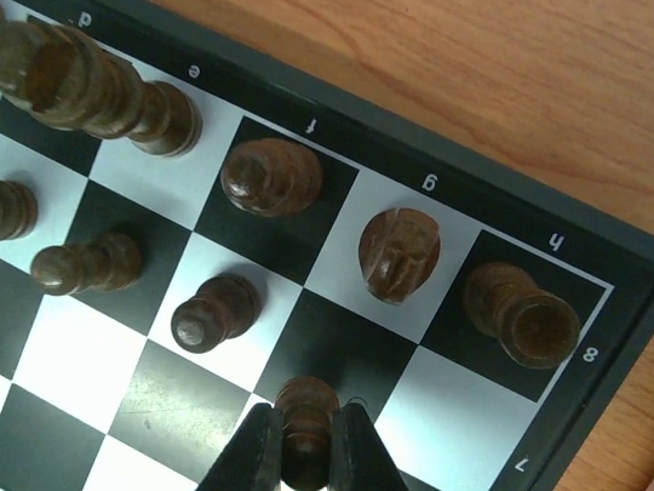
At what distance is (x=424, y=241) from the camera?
7.9cm

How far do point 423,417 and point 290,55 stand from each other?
10.1cm

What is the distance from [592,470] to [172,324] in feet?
0.393

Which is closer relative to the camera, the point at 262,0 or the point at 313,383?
the point at 313,383

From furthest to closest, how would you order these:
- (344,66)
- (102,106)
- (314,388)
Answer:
1. (344,66)
2. (314,388)
3. (102,106)

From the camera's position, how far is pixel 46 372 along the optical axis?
0.127 meters

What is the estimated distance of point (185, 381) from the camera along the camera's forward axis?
0.123 metres

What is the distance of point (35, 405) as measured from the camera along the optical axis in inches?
5.06

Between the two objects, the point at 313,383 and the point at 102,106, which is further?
the point at 313,383

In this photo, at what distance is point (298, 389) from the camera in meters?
0.104

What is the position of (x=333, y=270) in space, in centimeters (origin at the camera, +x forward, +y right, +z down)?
(11.7, 0.2, 0.6)

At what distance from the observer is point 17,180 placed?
124mm

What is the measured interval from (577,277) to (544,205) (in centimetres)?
1.8

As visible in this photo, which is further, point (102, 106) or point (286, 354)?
point (286, 354)

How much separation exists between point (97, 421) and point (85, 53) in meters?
0.100

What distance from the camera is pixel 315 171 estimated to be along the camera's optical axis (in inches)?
4.20

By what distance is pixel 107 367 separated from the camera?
0.411ft

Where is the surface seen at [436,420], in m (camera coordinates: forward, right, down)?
(0.118, 0.027, 0.043)

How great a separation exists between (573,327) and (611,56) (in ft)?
0.256

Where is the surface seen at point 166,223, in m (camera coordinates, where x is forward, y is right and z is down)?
(0.120, -0.041, -0.006)

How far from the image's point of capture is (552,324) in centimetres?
8.3

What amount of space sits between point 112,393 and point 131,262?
3.8 centimetres

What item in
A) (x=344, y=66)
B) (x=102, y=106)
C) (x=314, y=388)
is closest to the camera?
(x=102, y=106)
